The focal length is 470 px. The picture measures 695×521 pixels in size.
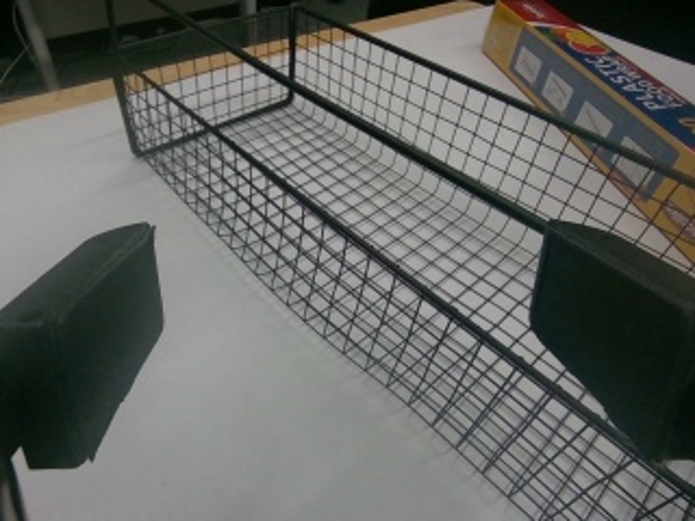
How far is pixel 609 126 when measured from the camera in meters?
0.36

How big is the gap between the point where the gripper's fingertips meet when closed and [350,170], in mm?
244

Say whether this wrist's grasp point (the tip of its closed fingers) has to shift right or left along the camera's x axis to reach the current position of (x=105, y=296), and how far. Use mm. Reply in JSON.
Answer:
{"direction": "left", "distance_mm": 37}

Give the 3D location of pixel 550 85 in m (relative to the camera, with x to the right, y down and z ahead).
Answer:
(0.177, -0.153, 0.423)

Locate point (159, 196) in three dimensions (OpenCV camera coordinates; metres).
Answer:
(-0.124, -0.042, 0.303)

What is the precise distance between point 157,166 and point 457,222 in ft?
0.69

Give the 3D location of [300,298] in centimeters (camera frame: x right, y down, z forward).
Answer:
(-2.6, 2.1, 25.4)

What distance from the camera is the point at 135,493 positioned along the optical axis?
0.575 feet

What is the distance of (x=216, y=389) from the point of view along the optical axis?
0.688 feet

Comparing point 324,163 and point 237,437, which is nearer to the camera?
point 237,437

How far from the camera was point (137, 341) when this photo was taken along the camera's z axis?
0.281 ft

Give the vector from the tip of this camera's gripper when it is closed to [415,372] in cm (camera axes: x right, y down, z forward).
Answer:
(3.3, 5.5, 10.7)

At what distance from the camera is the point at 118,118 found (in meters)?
0.36

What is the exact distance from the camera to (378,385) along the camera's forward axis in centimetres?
22.2

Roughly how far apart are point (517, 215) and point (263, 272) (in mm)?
165

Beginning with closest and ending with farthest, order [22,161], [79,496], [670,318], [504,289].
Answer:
[670,318] < [79,496] < [504,289] < [22,161]

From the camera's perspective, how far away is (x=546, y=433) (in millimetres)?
218

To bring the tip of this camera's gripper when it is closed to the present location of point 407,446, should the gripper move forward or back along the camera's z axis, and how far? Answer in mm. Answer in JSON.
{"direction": "forward", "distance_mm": 94}

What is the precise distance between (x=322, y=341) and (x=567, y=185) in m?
0.24

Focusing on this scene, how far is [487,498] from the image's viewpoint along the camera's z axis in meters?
0.19

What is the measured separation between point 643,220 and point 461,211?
13.6 centimetres

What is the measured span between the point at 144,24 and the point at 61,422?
2155mm

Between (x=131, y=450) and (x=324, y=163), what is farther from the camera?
(x=324, y=163)

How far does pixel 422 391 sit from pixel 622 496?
0.09m

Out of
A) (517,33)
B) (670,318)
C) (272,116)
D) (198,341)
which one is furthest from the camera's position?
(517,33)

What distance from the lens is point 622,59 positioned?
0.40 metres
